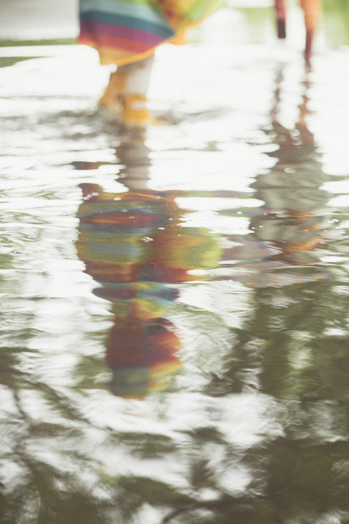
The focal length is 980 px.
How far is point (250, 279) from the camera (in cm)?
198.6
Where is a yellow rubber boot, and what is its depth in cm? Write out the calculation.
Location: (137, 112)
Edge pixels: (123, 100), (160, 124)
Size in pixels = √((160 − 123)² + (124 − 100)²) = 44 px
True size ≈ 14.0 cm
Depth = focal length × true size / size in pixels = 980 × 14.0 / 44 = 311.8 cm
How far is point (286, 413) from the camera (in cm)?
169.8
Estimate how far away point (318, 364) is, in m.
1.778
